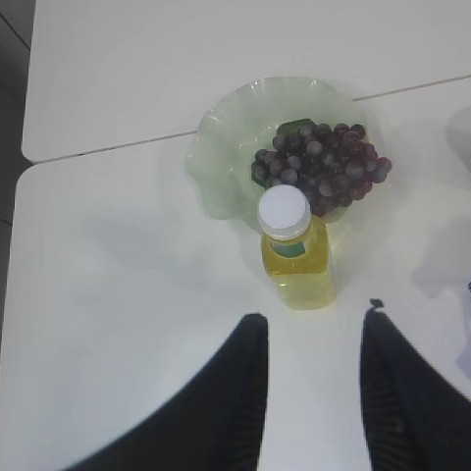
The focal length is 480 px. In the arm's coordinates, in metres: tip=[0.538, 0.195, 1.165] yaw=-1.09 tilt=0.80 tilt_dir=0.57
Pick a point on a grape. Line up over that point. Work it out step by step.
Grape: pixel (358, 128)
Where the gripper would land: (345, 423)
Error right in the image ≈ 0.023 m
Error up in the image ≈ 0.303 m
Image right, in the arm's axes = (cos(yaw), sin(yaw)) = (cos(-1.09), sin(-1.09)) = (0.462, -0.887)
Image up, in the arm's axes = (-sin(yaw), cos(yaw)) = (0.887, 0.462)
Move = error right × image right + error up × image up = 0.023 × (0.462, -0.887) + 0.303 × (0.887, 0.462) = (0.279, 0.120) m
New position = tip + move = (0.538, 0.195) + (0.279, 0.120) = (0.817, 0.315) m
Length of the move = √(0.279² + 0.120²) = 0.304 m
Lined up already (within 0.02 m)? 0.304 ≥ 0.02, so no
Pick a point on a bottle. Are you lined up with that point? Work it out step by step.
Bottle: pixel (295, 242)
Where the gripper would land: (345, 423)
Error right in the image ≈ -0.034 m
Error up in the image ≈ 0.127 m
Image right, in the arm's axes = (cos(yaw), sin(yaw)) = (cos(-1.09), sin(-1.09)) = (0.462, -0.887)
Image up, in the arm's axes = (-sin(yaw), cos(yaw)) = (0.887, 0.462)
Move = error right × image right + error up × image up = -0.034 × (0.462, -0.887) + 0.127 × (0.887, 0.462) = (0.097, 0.089) m
New position = tip + move = (0.538, 0.195) + (0.097, 0.089) = (0.635, 0.284) m
Length of the move = √(0.097² + 0.089²) = 0.132 m
Lined up (within 0.02 m)? 0.132 ≥ 0.02, so no
